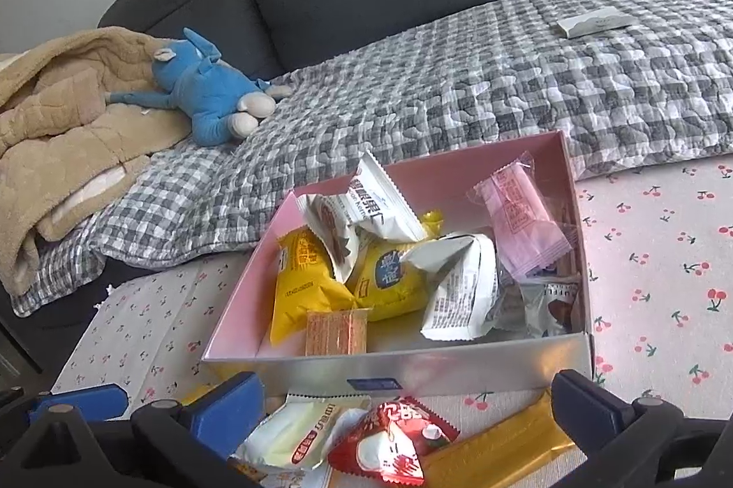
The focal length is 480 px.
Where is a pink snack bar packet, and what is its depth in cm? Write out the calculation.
Pixel: (529, 239)
Opposite edges: (493, 234), (545, 205)
Span in pixels = √((545 − 493)² + (234 − 205)²) = 60 px
True span ≈ 3.6 cm
Distance = focal length × true span / span in pixels = 480 × 3.6 / 60 = 28.8 cm
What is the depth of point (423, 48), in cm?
65.8
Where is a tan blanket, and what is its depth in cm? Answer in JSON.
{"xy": [26, 138], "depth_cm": 70.9}
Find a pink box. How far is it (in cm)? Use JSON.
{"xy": [434, 181], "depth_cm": 39.8}
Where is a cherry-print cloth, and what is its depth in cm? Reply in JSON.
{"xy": [724, 299], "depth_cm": 23.8}
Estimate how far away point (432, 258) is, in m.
0.282
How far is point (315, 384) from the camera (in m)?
0.288
